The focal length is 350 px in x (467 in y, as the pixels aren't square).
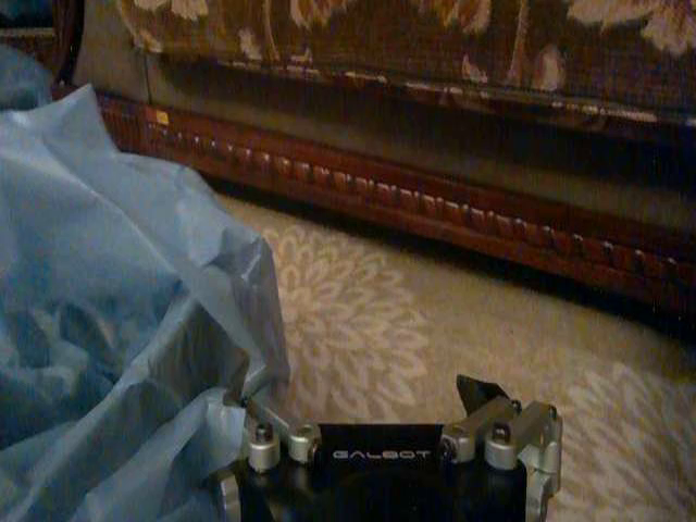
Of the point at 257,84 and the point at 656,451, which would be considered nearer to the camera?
the point at 656,451

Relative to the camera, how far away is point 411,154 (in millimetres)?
580

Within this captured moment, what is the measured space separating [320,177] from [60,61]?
0.612m

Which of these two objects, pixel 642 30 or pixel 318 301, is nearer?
pixel 642 30

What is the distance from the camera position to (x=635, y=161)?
47.8 cm

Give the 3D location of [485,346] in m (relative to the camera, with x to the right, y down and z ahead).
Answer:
(0.212, 0.093, 0.555)

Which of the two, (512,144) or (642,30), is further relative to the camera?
(512,144)

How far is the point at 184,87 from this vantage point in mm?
681

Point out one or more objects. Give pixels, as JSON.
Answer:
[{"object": "garbage bag", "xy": [110, 283]}]

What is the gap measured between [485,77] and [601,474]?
1.256 feet

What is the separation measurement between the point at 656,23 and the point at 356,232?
518 millimetres

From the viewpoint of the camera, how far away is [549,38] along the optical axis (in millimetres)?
383

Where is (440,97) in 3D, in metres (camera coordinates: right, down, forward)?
(0.116, -0.165, 0.457)

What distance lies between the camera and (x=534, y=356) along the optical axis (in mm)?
546

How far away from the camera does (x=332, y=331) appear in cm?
56.1

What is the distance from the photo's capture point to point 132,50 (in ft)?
2.223

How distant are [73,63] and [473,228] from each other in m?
0.851

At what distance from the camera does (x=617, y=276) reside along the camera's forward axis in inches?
20.73
